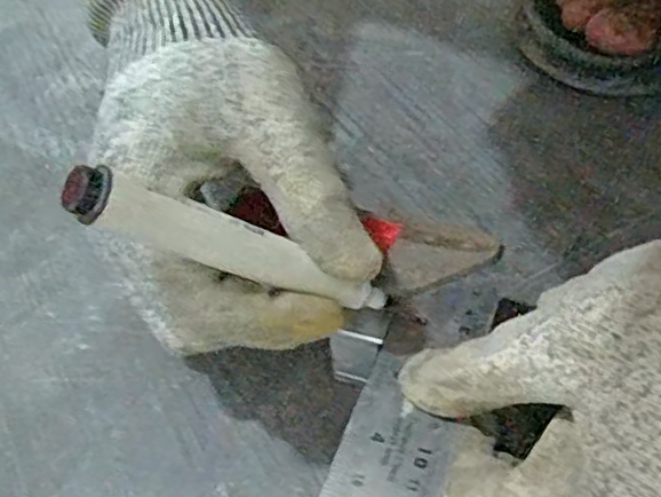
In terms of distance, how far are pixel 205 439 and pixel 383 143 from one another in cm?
18.6

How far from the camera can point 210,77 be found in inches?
9.23

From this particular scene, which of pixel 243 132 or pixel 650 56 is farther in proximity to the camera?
pixel 650 56

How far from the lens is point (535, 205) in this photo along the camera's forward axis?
1.155ft

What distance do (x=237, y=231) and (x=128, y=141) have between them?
0.151 ft

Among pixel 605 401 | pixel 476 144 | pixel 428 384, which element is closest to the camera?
pixel 605 401

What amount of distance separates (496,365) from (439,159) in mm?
185

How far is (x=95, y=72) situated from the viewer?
1.457ft

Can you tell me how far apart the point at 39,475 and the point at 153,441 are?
0.151 feet

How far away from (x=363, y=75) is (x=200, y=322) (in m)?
0.256

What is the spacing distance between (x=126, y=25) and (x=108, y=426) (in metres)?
0.160

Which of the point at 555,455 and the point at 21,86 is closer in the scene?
the point at 555,455

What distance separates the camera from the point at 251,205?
235mm

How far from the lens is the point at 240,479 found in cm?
27.2

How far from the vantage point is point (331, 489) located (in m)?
0.223

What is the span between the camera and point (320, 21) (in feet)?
1.525

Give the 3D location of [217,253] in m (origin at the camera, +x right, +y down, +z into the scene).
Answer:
(-0.034, 0.002, 0.211)

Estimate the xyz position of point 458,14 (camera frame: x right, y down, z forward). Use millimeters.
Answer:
(83, -152, 457)

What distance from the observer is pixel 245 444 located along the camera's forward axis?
28.0 cm

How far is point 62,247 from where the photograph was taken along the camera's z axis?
0.351 meters

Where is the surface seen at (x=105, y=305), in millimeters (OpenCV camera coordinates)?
(-105, 26, 329)

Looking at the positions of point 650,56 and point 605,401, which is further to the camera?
point 650,56

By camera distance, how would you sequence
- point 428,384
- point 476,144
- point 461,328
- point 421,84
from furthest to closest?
1. point 421,84
2. point 476,144
3. point 461,328
4. point 428,384
